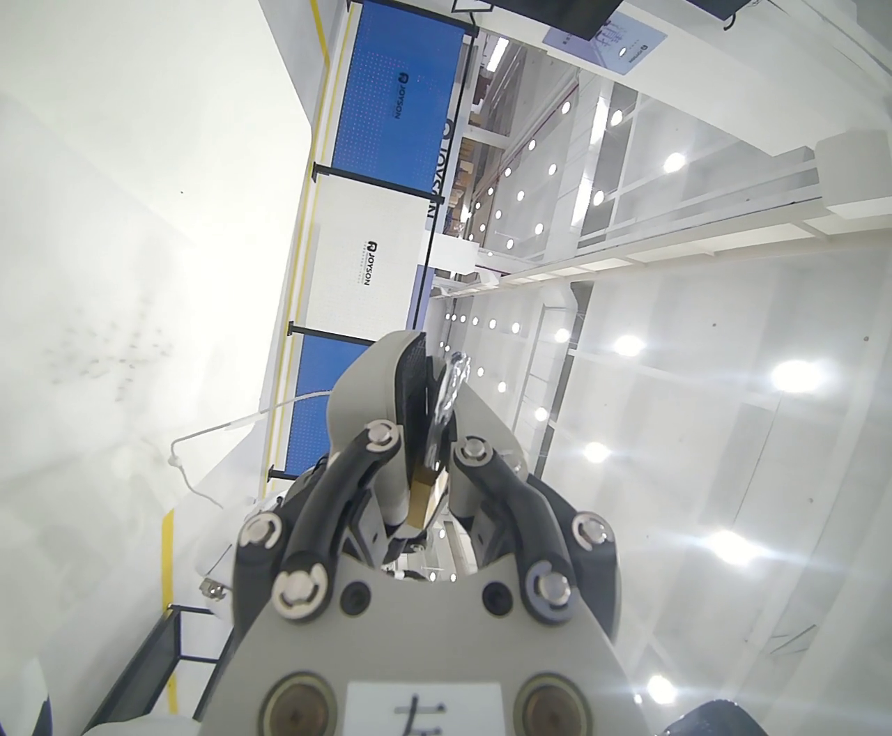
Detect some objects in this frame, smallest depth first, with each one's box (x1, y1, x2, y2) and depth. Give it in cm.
- blue barrier panel: [332, 0, 465, 192], 266.5 cm
- white barrier panel: [305, 176, 428, 340], 291.4 cm
- blue barrier panel: [285, 335, 367, 475], 310.7 cm

